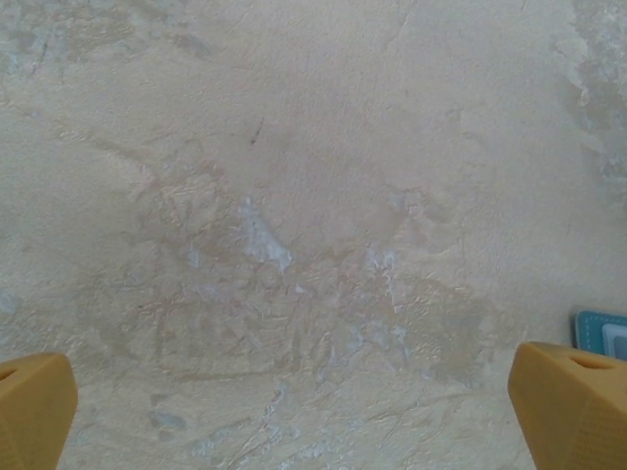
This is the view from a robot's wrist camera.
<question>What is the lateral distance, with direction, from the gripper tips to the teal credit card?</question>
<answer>0.153 m to the right</answer>
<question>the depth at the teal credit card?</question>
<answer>0.202 m</answer>
